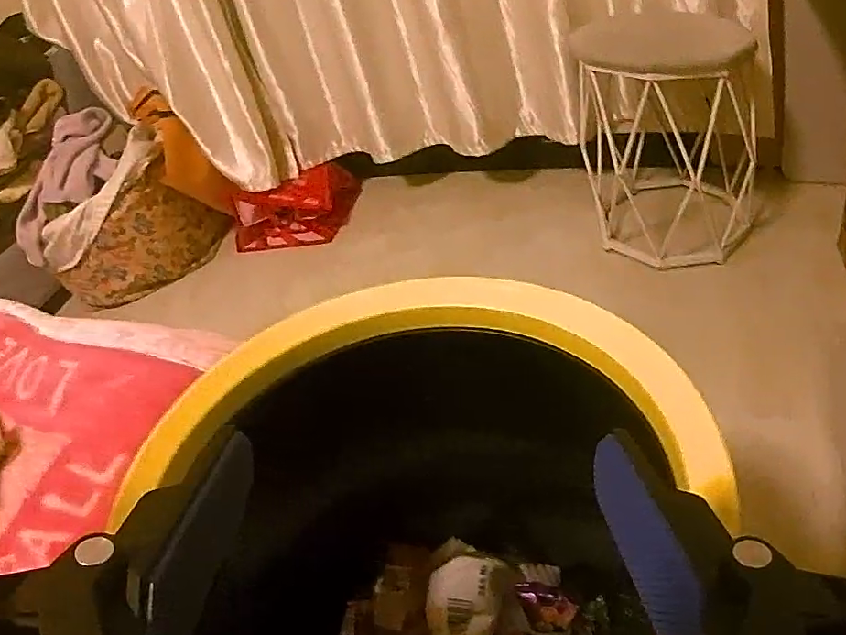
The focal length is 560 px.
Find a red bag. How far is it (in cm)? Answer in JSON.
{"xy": [308, 206], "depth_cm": 148.7}
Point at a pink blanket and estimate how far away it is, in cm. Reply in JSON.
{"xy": [73, 393], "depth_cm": 35.9}
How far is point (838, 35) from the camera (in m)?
0.868
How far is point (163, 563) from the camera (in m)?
0.075
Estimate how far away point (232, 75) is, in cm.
132.5
